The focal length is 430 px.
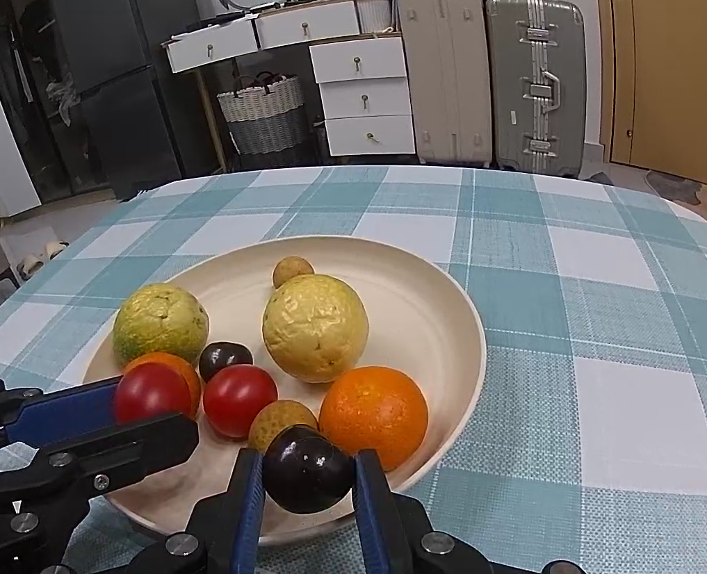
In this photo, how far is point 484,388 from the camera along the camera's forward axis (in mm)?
186

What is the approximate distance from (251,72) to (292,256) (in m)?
2.03

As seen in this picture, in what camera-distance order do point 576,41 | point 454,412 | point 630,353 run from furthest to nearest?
1. point 576,41
2. point 630,353
3. point 454,412

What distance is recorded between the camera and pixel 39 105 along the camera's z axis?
181.9 cm

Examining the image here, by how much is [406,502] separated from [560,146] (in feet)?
5.16

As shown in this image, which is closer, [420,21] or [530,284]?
[530,284]

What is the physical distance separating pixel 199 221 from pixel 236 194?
62 mm

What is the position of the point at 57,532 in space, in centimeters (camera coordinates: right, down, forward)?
(-6.9, 5.5, 6.9)

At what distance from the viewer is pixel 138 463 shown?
105 mm

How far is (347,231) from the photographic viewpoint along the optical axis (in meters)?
0.33

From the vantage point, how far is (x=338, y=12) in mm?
1316

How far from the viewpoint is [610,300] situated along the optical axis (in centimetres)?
23.0

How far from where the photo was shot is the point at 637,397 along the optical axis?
0.553 feet

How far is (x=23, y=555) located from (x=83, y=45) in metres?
2.23

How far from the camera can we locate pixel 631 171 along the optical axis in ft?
5.47

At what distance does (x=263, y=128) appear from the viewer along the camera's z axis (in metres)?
1.62

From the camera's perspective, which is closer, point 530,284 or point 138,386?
point 138,386

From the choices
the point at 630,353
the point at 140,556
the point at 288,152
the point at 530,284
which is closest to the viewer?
the point at 140,556

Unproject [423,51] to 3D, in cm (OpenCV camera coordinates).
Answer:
(26.3, -84.0, 133.4)

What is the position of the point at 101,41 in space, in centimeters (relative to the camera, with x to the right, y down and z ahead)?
(-108.1, -119.7, 147.1)

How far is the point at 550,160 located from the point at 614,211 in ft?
4.07

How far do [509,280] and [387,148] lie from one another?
1.45 meters

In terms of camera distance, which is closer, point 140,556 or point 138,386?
point 140,556
